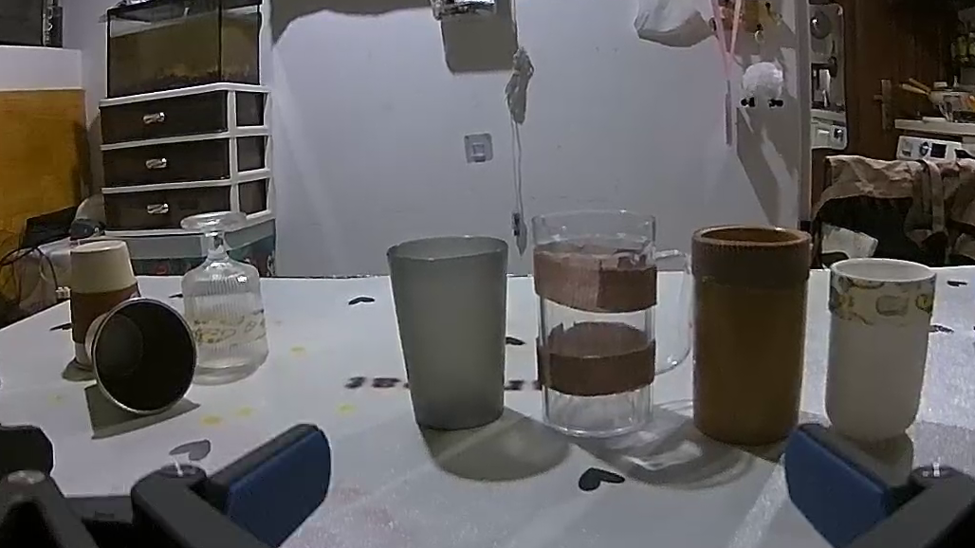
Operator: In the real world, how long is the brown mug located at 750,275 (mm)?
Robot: 133
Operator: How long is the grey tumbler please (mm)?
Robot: 123
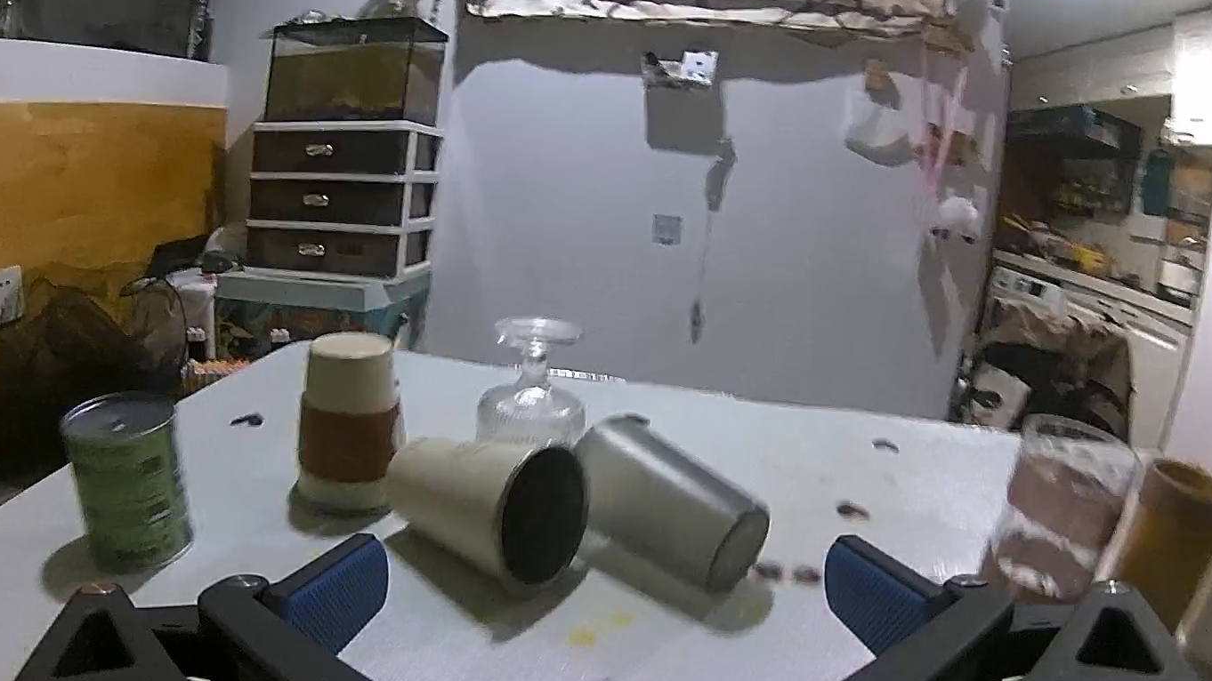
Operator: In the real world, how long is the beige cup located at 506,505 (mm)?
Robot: 112
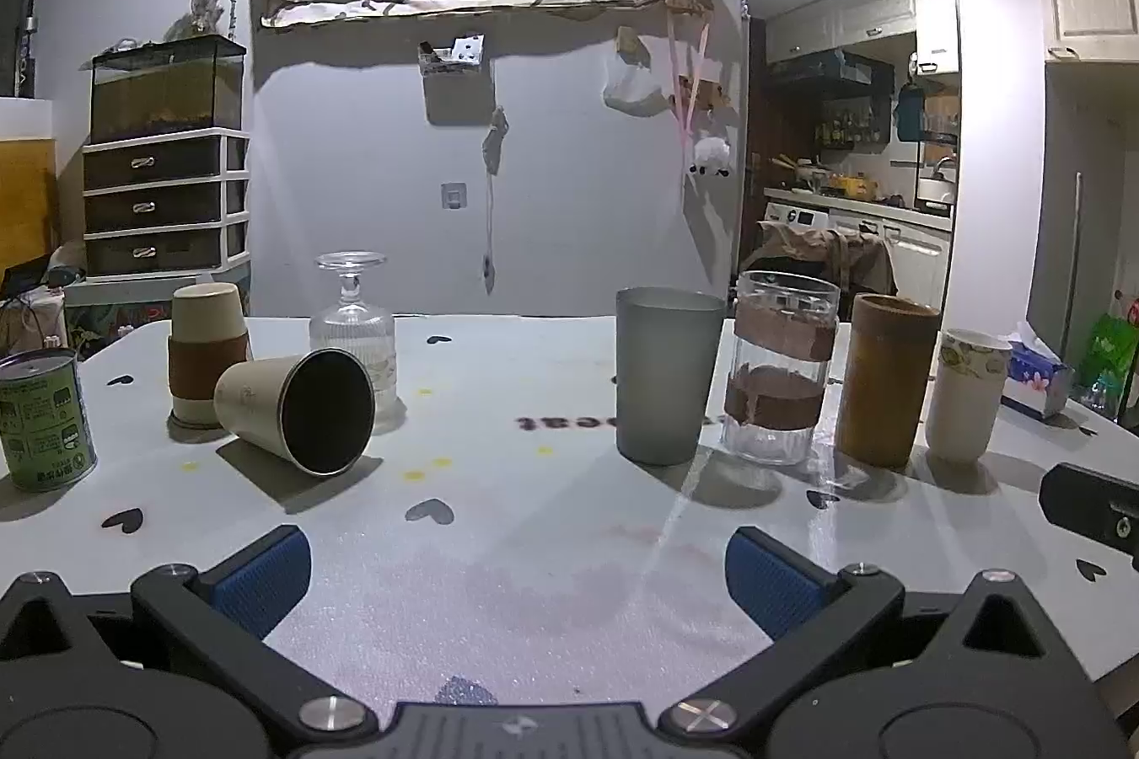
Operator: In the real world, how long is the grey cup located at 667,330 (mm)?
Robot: 125
